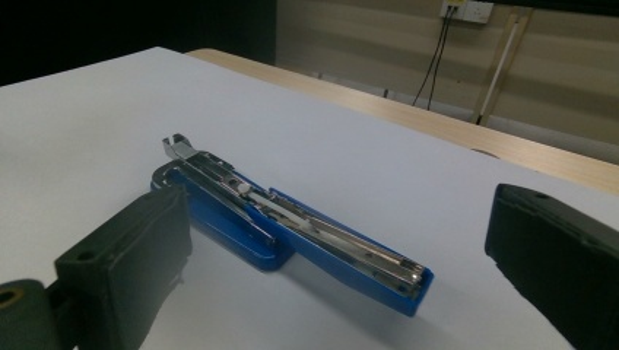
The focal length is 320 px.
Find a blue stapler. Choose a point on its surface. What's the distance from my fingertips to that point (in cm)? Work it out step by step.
Where the fingertips would meet: pixel (334, 192), depth: about 11.2 cm
Blue stapler: pixel (260, 222), depth: about 19.8 cm
Forward = object depth - fingertip depth = 19.8 - 11.2 = 8.6 cm
Right of the fingertips: about -3.9 cm
Down from the fingertips: about 2.3 cm
Distance = sqrt(forward^2 + right^2 + down^2) = sqrt(8.6^2 + (-3.9)^2 + 2.3^2) = 9.7 cm
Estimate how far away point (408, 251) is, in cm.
21.3
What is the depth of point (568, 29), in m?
1.057
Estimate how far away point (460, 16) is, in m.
1.174
